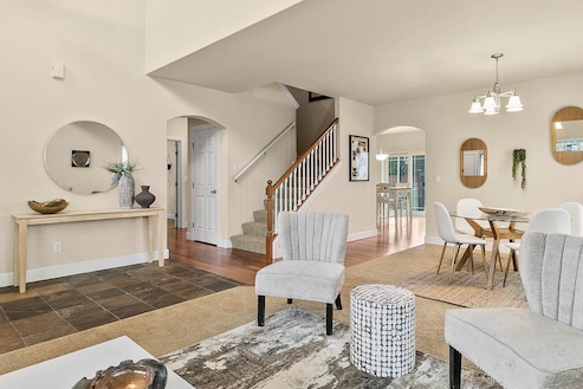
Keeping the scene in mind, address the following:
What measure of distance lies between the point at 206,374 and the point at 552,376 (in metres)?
1.73

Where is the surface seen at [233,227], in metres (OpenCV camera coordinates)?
(-0.99, 0.56, 6.12)

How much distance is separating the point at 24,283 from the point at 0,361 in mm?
1646

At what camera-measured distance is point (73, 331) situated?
2.80m

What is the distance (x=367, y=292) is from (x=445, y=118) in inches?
191

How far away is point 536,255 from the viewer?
1904 millimetres

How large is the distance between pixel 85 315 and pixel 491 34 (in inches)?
183

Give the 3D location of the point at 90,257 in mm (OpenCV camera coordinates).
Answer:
(-2563, 794, 4584)

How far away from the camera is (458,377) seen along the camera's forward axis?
6.34ft

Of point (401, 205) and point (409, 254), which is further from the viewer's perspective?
point (401, 205)

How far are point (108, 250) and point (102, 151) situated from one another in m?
1.29

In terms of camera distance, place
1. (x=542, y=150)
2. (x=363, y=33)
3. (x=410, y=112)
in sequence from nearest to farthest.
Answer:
1. (x=363, y=33)
2. (x=542, y=150)
3. (x=410, y=112)

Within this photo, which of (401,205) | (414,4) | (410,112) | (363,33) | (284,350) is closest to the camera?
(284,350)

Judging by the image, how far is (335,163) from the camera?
6.55m

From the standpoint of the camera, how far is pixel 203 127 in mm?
6509

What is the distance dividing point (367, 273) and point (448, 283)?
0.92m

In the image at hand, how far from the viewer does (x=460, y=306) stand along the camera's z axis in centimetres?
321

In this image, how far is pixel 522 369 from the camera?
4.76ft

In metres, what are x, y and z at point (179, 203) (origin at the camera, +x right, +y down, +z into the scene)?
(-2.68, 0.22, 8.51)

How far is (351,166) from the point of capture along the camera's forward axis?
22.2ft

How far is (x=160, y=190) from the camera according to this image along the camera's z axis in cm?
514

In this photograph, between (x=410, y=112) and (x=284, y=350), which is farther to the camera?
(x=410, y=112)

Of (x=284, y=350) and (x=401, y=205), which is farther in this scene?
(x=401, y=205)
